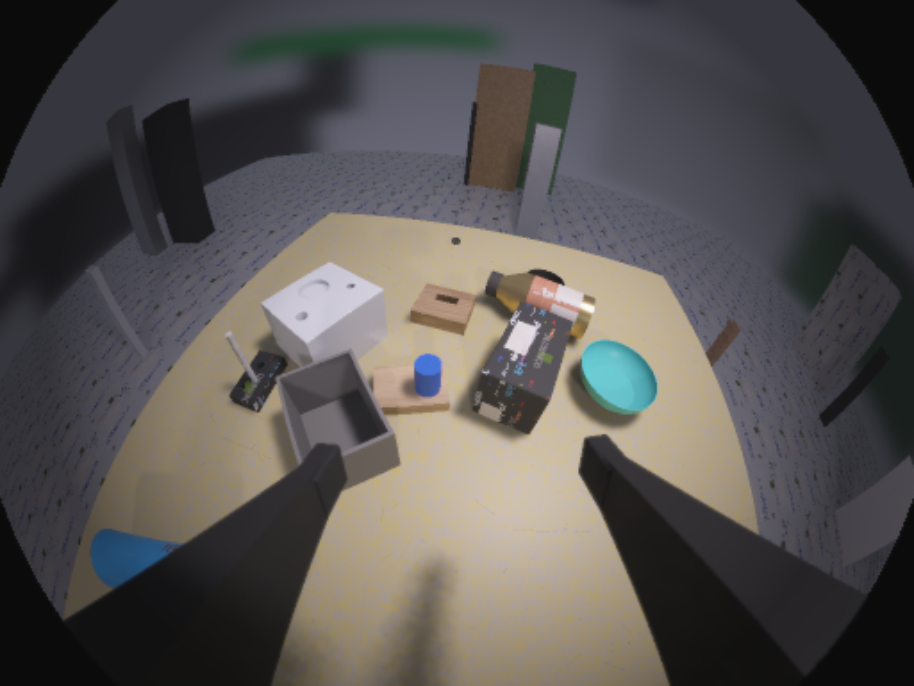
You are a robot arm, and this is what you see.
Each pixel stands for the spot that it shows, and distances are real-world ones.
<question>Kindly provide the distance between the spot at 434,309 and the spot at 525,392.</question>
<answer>5.9 inches</answer>
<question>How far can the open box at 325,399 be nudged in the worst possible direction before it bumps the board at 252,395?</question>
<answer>1.6 inches</answer>
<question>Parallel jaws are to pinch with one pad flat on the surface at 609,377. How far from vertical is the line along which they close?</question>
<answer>1°</answer>
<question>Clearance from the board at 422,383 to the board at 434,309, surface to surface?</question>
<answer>2.1 inches</answer>
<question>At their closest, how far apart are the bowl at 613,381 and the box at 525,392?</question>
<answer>0.8 inches</answer>
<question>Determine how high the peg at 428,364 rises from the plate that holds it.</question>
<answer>1.2 inches</answer>
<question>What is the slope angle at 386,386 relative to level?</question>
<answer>0°</answer>
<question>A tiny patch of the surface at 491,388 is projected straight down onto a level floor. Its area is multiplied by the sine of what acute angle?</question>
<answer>0°</answer>
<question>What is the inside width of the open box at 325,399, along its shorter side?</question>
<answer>2.3 inches</answer>
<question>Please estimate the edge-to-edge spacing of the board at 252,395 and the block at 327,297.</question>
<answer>0.3 inches</answer>
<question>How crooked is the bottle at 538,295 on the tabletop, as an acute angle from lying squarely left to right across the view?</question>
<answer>25°</answer>
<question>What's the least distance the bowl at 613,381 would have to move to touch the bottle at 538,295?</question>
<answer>0.7 inches</answer>
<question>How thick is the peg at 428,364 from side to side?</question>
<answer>0.9 inches</answer>
